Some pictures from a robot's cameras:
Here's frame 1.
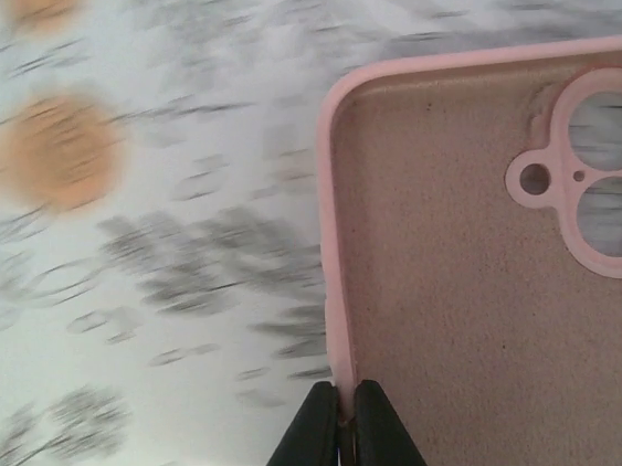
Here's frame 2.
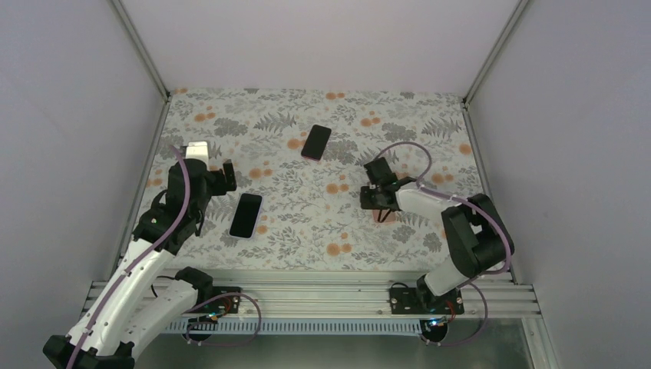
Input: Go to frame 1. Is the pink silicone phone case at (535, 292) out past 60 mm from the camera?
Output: yes
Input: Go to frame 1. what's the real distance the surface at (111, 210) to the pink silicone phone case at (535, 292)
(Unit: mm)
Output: 97 mm or so.
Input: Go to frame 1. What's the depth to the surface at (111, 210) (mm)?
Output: The surface at (111, 210) sits about 114 mm away.
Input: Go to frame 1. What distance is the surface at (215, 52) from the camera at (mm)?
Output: Its depth is about 109 mm.
